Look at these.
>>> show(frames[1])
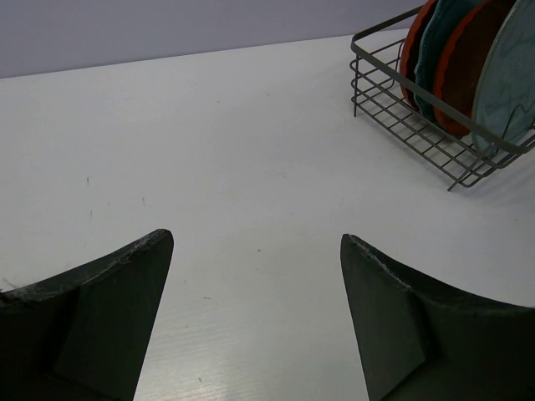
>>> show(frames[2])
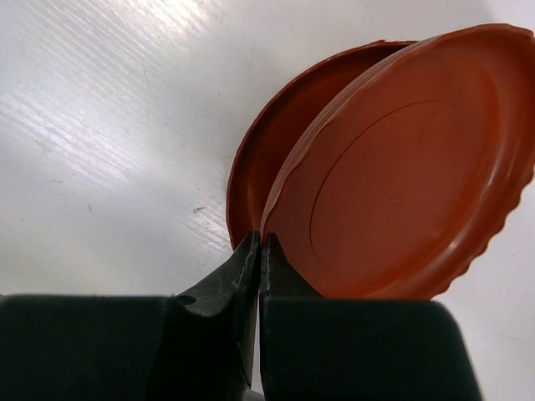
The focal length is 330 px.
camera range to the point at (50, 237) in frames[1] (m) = 0.38
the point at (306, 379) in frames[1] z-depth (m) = 0.30
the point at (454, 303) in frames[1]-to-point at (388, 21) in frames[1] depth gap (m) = 0.38
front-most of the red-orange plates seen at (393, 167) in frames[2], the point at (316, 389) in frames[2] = point at (316, 389) in frames[2]
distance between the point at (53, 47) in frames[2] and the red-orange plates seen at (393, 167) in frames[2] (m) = 0.17
